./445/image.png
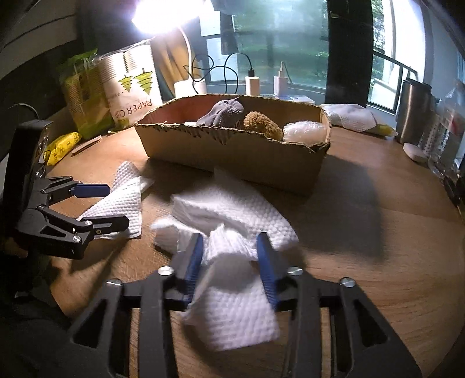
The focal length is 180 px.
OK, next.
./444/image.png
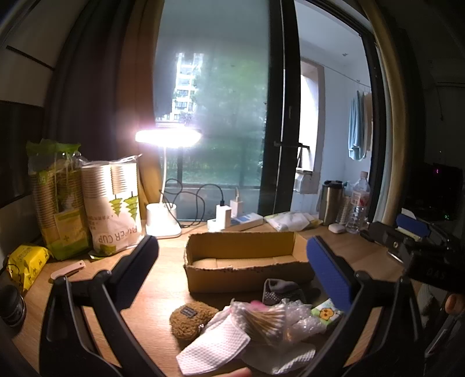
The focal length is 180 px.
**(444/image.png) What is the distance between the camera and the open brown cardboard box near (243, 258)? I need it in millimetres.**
397

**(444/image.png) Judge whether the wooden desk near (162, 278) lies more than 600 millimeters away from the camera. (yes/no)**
No

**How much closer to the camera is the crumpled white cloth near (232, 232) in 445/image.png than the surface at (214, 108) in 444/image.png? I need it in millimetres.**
497

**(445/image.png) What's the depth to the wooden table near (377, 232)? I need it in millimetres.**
137

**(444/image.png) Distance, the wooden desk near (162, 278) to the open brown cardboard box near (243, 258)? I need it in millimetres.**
192

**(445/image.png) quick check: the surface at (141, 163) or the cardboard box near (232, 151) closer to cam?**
cardboard box near (232, 151)

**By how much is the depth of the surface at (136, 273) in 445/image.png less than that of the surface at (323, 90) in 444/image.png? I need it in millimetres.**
1866

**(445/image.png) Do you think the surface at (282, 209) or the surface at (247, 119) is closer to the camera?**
surface at (282, 209)

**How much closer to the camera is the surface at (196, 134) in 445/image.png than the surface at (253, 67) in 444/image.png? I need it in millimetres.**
442

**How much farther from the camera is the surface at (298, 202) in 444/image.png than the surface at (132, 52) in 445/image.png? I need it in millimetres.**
2047

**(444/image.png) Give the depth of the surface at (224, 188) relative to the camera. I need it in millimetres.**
724

